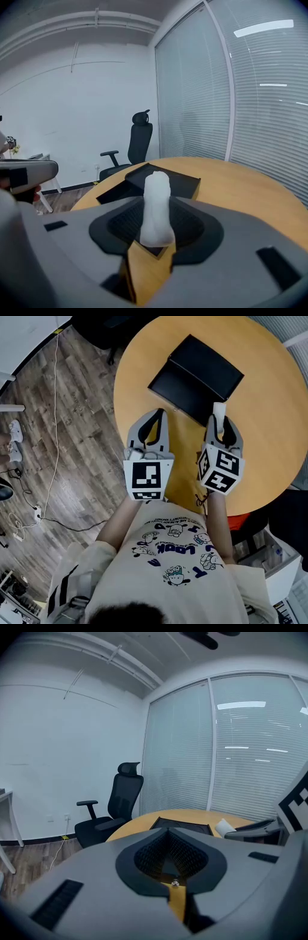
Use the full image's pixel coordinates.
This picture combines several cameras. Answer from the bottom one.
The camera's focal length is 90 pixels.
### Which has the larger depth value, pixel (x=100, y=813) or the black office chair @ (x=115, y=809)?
Pixel (x=100, y=813).

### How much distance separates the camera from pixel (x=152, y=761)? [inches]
Approx. 52 inches.

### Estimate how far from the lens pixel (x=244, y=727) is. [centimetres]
Approx. 49 centimetres.

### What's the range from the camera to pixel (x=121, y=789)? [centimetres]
Approx. 105 centimetres.

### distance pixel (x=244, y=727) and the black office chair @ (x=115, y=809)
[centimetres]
Approx. 160 centimetres.

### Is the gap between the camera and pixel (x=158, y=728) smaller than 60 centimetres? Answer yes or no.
No.

